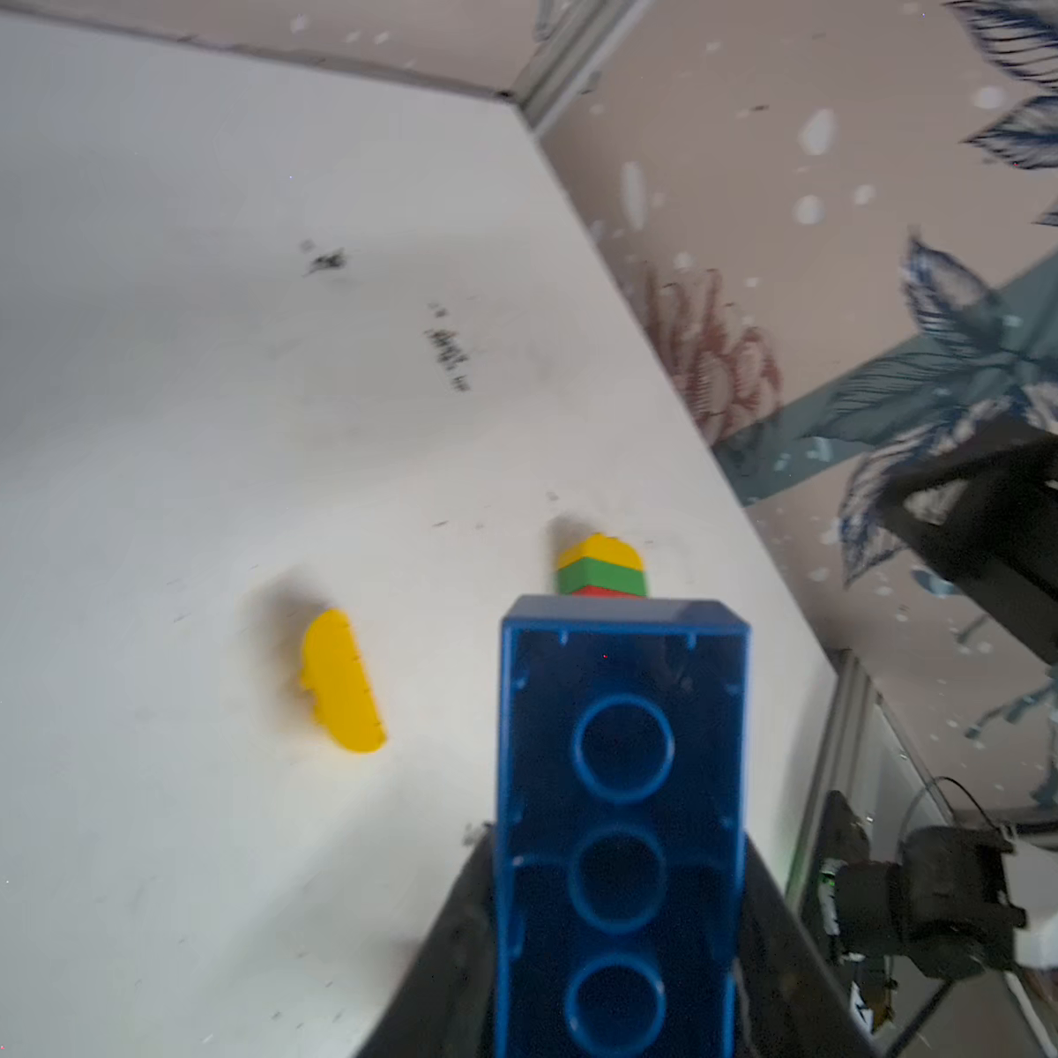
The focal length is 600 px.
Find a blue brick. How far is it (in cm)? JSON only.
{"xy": [623, 674], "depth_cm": 7.8}
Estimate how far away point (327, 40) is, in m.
0.46
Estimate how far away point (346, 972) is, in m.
0.26
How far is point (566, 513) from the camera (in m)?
0.46
